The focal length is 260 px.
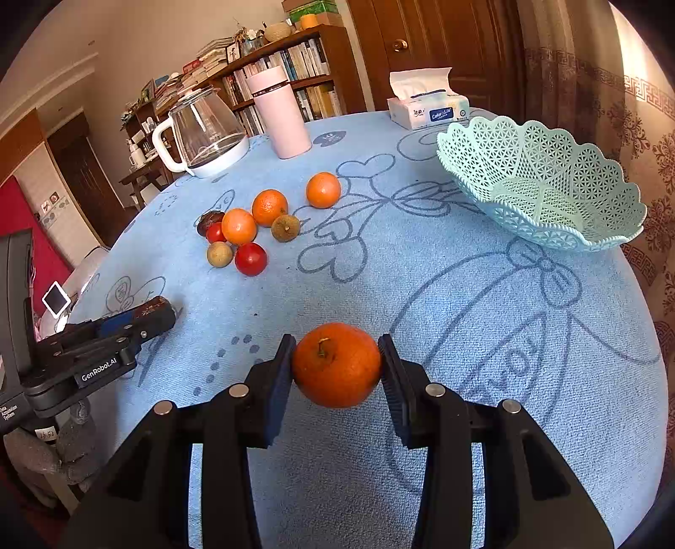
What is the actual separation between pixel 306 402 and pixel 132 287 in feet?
0.995

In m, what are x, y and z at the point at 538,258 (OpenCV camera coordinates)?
(0.161, -0.014, 0.158)

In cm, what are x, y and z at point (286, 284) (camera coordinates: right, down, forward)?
(-3.9, 0.6, 20.8)

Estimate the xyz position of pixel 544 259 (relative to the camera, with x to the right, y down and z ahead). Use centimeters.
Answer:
(16.5, -1.4, 15.5)

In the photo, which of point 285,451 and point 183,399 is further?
point 183,399

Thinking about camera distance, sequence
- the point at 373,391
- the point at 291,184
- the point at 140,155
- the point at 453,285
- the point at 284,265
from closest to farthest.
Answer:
the point at 373,391 → the point at 453,285 → the point at 284,265 → the point at 291,184 → the point at 140,155

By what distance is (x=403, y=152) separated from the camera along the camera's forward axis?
311 mm

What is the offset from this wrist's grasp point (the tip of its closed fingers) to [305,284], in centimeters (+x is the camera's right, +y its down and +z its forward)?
(-2.4, -3.0, 7.3)

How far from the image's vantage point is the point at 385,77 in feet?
3.288

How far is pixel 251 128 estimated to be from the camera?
4.531 ft

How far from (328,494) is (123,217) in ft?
15.267

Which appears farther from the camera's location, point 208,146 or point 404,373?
point 208,146

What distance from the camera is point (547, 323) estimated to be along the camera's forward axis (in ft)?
0.405

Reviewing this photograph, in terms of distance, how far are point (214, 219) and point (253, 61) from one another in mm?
1352

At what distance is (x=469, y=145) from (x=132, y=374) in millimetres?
413

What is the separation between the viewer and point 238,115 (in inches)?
52.35

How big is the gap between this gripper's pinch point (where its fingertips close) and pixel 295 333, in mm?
53

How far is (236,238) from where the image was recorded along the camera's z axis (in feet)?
0.819

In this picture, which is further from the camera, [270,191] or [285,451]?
[270,191]

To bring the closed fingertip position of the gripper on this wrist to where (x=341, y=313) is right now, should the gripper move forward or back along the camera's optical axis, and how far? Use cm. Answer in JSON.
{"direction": "forward", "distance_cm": 4.7}

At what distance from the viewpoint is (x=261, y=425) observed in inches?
2.52

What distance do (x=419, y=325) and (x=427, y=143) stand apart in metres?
0.284

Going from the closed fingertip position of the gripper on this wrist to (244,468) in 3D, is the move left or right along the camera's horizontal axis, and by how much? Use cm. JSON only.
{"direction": "left", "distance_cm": 2.3}

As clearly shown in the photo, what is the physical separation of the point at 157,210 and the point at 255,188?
251 mm

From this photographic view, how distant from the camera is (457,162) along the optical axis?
214 mm

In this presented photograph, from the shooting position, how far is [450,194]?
0.766 feet

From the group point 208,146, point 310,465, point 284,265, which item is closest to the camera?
point 310,465
